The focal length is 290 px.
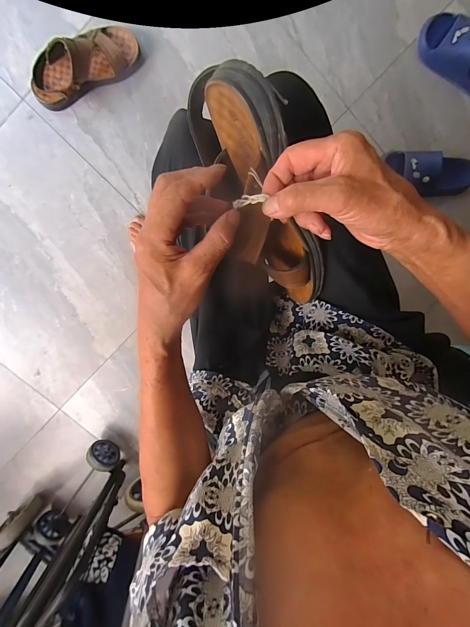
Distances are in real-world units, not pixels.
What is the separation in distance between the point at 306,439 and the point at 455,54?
1036 mm

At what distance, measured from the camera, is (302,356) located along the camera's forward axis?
1.313ft

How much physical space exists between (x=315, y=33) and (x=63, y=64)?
65.6 centimetres

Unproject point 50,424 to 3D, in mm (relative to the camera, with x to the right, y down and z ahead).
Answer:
(-576, 346, 910)

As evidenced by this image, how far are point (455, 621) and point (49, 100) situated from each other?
1082 mm

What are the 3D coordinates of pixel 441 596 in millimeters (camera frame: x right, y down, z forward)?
(104, 143, 148)

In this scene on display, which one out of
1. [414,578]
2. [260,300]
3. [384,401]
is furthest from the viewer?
[260,300]

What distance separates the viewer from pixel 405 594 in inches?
6.11

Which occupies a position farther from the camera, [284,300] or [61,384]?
[61,384]

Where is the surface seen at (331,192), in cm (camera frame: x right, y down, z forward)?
(7.8, -9.8, 23.6)

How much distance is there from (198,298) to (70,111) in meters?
0.825

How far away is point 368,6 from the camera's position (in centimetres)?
78.0

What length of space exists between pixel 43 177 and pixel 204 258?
0.797 metres

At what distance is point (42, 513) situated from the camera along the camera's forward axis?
3.036 feet

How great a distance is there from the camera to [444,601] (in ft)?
0.479

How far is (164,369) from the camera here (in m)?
0.295

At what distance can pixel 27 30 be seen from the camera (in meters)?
0.741

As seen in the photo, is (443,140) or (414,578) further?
(443,140)

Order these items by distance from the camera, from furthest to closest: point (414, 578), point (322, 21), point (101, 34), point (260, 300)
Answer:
point (322, 21), point (101, 34), point (260, 300), point (414, 578)

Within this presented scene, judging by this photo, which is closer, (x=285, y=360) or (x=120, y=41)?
(x=285, y=360)

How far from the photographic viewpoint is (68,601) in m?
0.627

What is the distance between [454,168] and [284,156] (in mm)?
826

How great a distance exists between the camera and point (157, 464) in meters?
0.319
